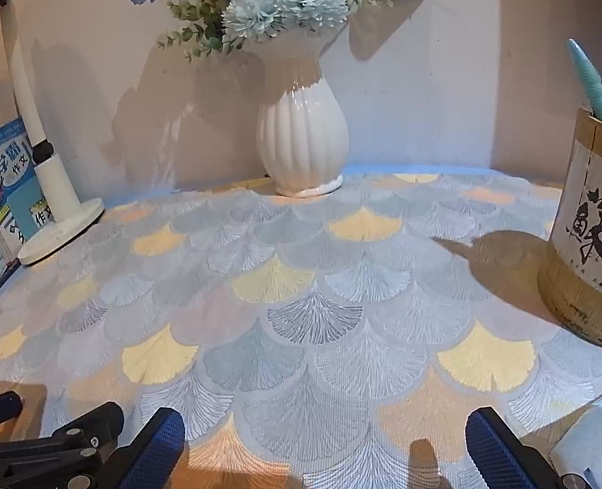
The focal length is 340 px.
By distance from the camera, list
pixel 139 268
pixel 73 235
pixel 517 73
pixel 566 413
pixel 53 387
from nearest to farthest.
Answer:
1. pixel 566 413
2. pixel 53 387
3. pixel 139 268
4. pixel 517 73
5. pixel 73 235

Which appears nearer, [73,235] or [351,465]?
[351,465]

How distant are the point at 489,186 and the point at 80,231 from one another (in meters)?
0.500

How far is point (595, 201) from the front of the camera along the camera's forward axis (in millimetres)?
125

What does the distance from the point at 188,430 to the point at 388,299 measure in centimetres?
13.7

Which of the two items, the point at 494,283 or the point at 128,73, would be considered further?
the point at 128,73

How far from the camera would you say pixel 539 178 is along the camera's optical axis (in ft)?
1.163

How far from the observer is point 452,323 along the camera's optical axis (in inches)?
6.89

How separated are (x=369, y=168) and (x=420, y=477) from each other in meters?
0.346

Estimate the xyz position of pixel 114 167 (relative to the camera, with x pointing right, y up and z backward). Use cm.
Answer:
(-28.3, 13.1, -45.6)

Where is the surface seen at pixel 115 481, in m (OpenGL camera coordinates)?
(-0.047, -0.054, -0.058)

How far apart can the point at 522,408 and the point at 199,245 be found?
267 millimetres

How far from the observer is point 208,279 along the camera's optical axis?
0.798 feet

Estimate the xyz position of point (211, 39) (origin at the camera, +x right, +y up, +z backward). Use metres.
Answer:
(-0.090, 0.211, -0.288)

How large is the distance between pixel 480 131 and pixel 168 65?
0.398 m

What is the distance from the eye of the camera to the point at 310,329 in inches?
7.38

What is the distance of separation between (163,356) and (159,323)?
0.105ft

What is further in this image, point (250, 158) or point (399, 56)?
point (250, 158)

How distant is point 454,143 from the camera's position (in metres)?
0.381

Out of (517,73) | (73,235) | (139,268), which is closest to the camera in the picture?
(139,268)

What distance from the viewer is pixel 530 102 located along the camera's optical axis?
0.327m

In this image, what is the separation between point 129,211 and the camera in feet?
1.302

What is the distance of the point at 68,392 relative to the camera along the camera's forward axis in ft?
0.552
